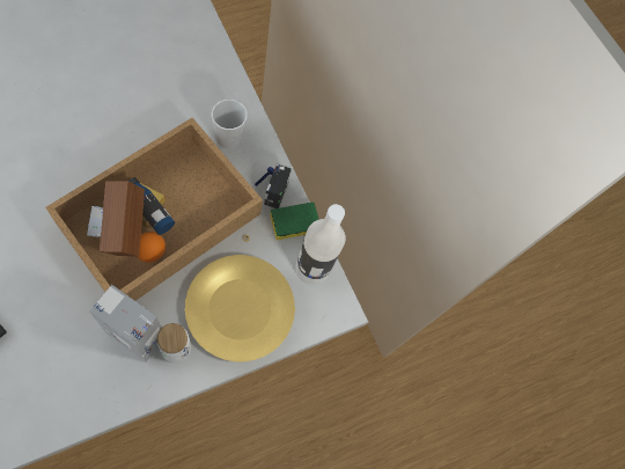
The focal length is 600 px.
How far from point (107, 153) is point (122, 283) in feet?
1.064

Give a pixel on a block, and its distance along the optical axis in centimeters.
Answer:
(122, 218), 115.5 centimeters

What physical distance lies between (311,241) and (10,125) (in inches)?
31.17

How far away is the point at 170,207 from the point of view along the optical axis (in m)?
1.332

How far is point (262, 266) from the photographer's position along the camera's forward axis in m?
1.292

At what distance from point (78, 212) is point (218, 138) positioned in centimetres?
36.0

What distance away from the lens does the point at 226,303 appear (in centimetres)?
126.5

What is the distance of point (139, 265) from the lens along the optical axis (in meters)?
1.271

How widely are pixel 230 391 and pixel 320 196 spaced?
2.584ft

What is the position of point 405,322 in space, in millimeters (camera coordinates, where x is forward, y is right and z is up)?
(1915, 291, -277)

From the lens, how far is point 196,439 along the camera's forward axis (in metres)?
2.030

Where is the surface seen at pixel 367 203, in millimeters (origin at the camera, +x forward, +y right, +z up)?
(1862, 167, 96)

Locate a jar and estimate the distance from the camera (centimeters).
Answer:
(174, 343), 112.4 centimeters

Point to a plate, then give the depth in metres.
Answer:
(240,308), 1.266 metres

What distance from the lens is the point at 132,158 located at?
1.287m

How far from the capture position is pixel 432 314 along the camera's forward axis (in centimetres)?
171.2

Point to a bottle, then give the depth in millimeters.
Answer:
(321, 247), 1130 millimeters

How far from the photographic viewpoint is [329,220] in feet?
3.475
